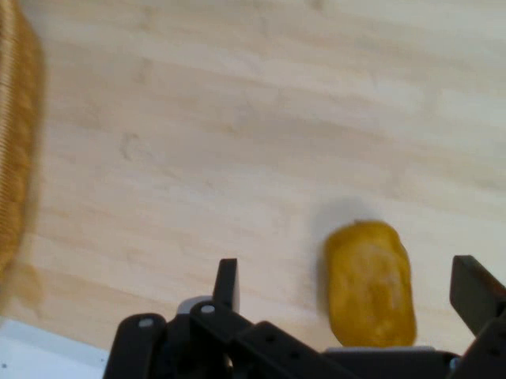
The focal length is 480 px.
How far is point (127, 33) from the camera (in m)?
0.414
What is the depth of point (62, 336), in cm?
36.1
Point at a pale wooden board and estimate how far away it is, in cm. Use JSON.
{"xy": [217, 129], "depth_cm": 38.2}
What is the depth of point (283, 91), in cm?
38.2
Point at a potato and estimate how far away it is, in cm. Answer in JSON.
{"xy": [371, 312], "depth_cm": 29.1}
